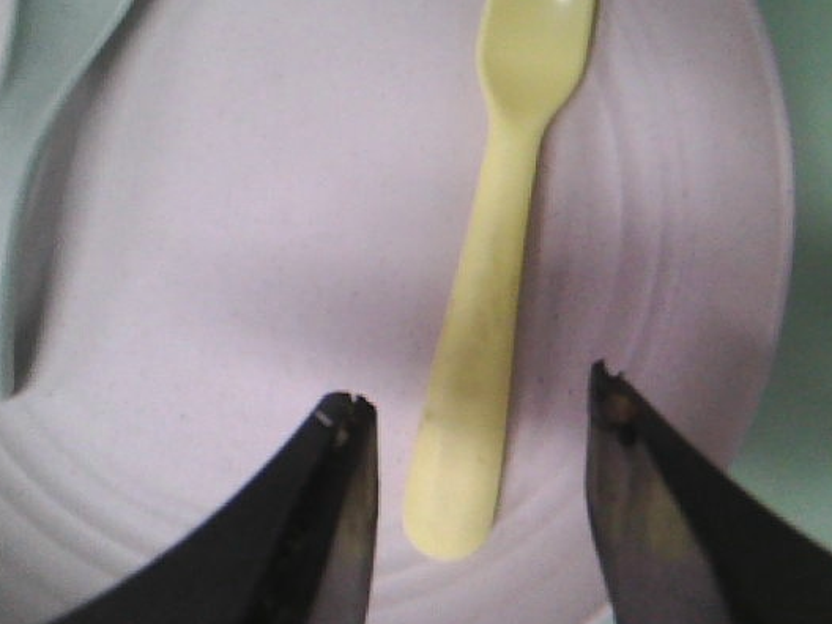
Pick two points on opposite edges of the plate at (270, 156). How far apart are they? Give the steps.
Physical size ≈ 16.8 cm
Opposite edges: (55, 250), (788, 250)
Size in the image = 788 - 55 = 733 px
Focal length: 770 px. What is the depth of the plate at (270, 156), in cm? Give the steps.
Distance from the camera = focal length * physical size / size in the image = 770 * 16.8 / 733 = 17.6 cm
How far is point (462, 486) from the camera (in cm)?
18.6
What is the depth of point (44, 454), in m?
0.19
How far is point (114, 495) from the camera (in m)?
0.19
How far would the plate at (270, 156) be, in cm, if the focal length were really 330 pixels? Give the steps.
Distance from the camera = focal length * physical size / size in the image = 330 * 16.8 / 733 = 7.6 cm
